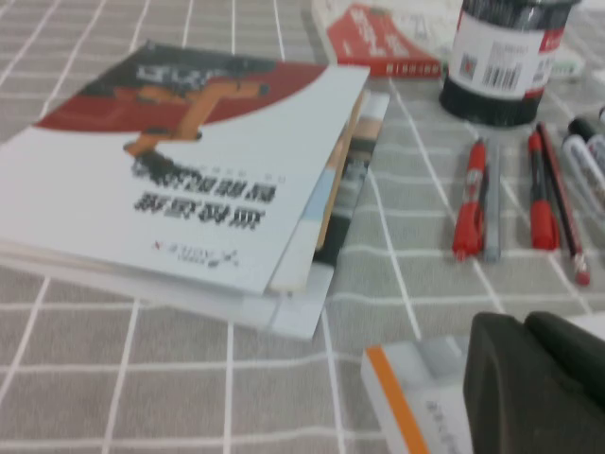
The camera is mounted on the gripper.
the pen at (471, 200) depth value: 366 mm
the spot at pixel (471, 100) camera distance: 465 mm
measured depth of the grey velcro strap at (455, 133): Not visible
